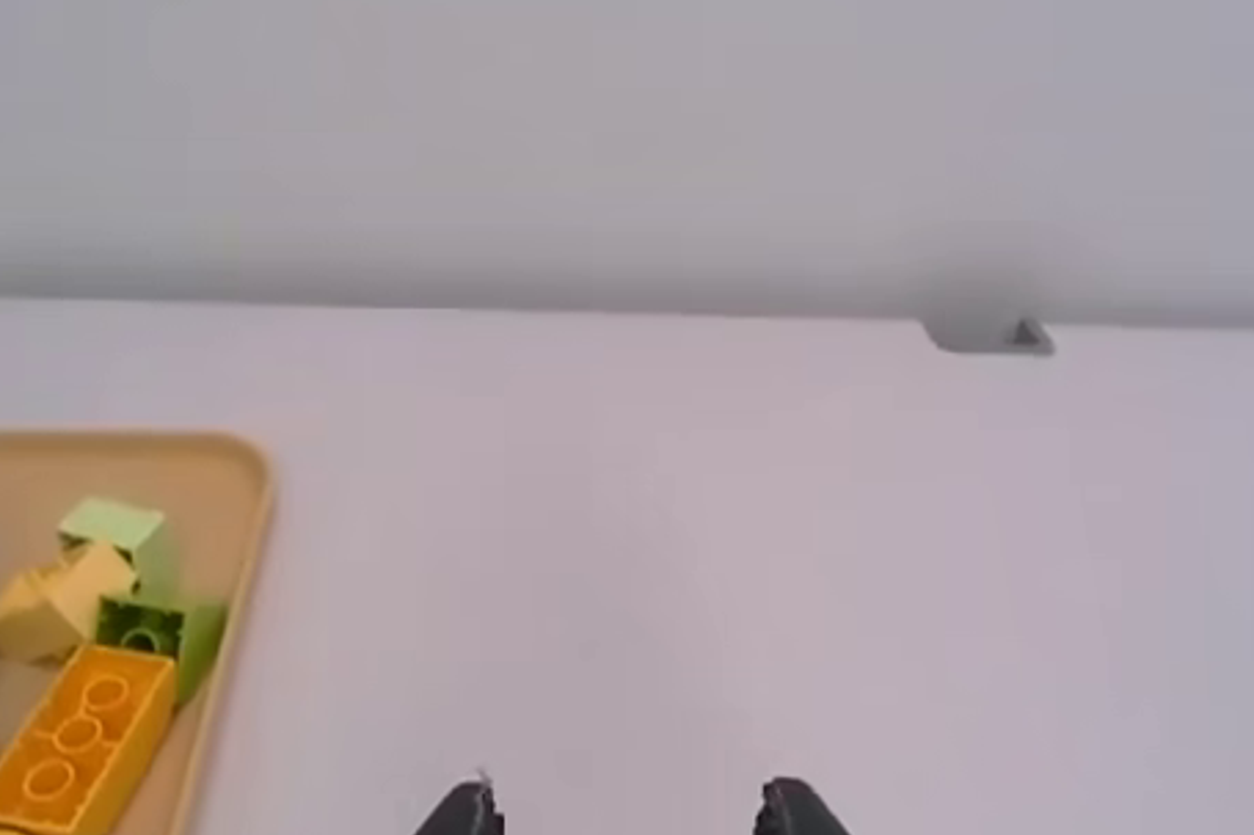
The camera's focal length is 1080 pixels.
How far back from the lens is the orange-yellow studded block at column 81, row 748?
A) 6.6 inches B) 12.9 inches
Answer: B) 12.9 inches
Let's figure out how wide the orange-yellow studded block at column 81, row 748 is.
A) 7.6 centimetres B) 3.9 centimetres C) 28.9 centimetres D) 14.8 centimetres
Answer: B) 3.9 centimetres
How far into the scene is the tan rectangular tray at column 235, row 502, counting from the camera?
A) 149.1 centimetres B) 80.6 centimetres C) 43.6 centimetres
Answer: C) 43.6 centimetres
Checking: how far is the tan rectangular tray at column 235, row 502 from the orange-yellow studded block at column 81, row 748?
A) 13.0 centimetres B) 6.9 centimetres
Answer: A) 13.0 centimetres
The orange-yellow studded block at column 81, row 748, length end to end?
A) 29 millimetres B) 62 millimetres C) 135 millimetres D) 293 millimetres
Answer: B) 62 millimetres
